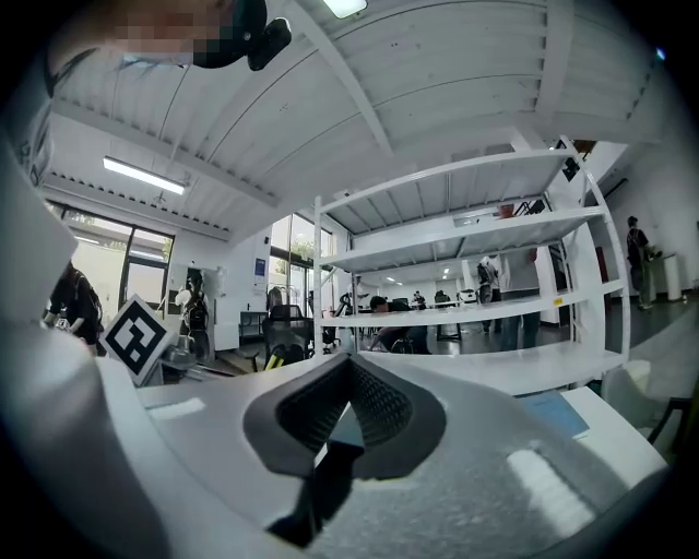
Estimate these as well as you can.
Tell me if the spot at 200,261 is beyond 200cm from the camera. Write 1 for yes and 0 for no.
1
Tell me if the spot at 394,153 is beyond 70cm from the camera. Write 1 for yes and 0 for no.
1
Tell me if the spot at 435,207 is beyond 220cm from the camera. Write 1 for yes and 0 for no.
0
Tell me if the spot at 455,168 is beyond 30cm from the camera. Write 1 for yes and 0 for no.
1
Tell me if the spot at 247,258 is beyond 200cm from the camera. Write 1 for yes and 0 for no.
1
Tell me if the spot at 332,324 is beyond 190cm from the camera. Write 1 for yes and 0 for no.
0
